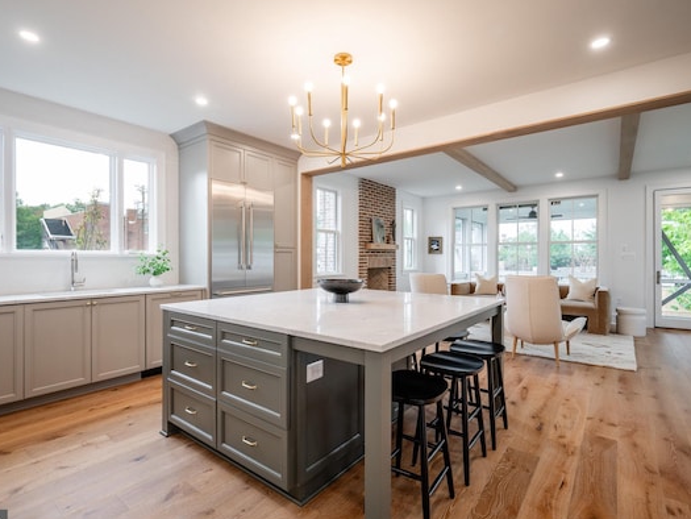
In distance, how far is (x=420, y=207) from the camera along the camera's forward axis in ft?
29.6

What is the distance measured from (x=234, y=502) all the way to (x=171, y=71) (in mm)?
3073

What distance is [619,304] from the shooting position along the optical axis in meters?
6.61

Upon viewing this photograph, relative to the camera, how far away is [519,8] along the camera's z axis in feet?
7.23

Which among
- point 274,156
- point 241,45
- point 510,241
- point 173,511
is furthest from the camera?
point 510,241

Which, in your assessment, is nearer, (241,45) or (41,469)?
(41,469)

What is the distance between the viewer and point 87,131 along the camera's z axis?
367 centimetres

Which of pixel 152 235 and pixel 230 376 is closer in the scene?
pixel 230 376

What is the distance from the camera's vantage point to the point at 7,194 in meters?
3.20

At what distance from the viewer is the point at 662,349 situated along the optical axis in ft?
15.9

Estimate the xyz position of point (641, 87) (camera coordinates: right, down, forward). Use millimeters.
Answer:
(2268, -1316, 2833)

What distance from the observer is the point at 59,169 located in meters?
3.58

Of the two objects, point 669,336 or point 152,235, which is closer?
point 152,235

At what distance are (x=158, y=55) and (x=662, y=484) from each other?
418cm

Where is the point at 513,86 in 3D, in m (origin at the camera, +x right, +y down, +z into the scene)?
(1.45, -1.49, 3.17)

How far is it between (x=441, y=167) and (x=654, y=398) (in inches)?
166

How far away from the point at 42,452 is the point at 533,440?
3155 mm

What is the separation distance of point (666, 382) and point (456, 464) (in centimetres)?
284

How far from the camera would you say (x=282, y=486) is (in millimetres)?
1759

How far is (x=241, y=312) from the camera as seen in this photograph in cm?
211

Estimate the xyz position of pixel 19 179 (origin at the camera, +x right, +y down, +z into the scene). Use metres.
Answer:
(-3.02, -0.74, 3.30)

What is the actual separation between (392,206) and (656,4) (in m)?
5.71

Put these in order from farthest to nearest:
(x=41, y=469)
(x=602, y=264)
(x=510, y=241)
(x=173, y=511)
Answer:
(x=510, y=241) → (x=602, y=264) → (x=41, y=469) → (x=173, y=511)
